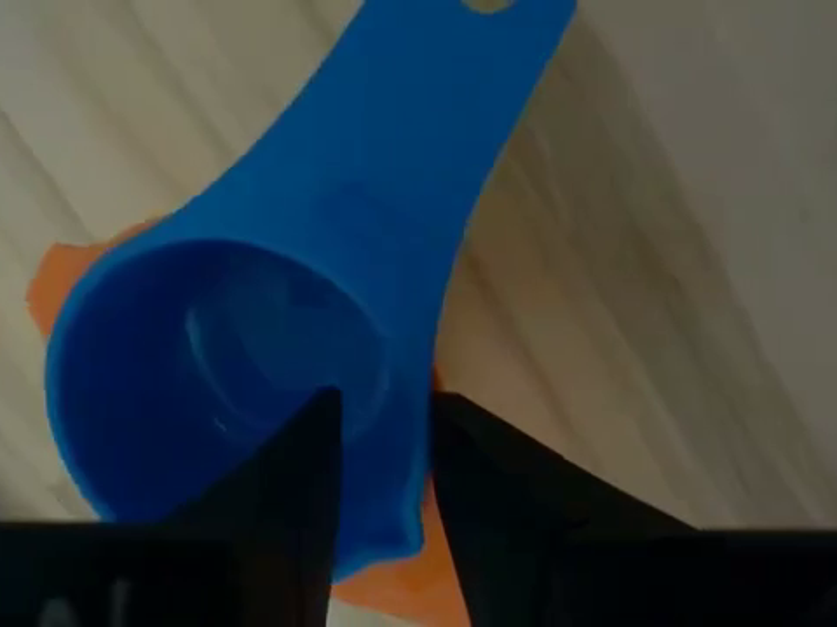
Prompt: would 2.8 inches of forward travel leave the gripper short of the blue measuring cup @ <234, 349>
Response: No

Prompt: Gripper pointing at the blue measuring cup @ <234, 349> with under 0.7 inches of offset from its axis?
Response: No

